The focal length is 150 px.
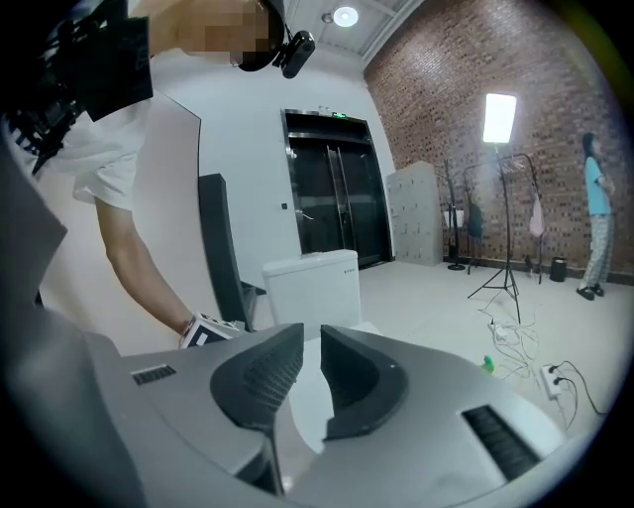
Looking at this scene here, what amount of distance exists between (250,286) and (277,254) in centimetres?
65.8

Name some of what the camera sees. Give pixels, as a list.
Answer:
- panel lamp [500, 117]
- brick wall [445, 90]
- ceiling light [345, 16]

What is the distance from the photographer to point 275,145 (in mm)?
2185

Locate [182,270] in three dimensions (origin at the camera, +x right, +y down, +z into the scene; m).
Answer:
(-0.697, 0.099, 0.658)

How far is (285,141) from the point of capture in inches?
87.03

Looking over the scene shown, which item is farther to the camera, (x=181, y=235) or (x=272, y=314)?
(x=181, y=235)

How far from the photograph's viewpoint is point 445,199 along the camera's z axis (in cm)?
202.9

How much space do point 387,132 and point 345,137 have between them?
3.915 feet

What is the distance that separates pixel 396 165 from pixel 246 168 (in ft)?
10.115

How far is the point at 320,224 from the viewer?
263.3cm

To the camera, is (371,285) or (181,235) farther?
(371,285)

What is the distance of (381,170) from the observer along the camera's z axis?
9.110 feet

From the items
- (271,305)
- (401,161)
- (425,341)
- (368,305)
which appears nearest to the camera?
(271,305)

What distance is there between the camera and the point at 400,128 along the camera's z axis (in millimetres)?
2376

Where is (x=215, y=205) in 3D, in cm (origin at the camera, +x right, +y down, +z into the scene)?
(-61.2, -29.3, 83.4)

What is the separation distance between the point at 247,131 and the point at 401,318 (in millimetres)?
3350

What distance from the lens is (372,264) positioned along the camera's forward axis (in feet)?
9.838

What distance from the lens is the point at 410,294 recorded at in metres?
1.516
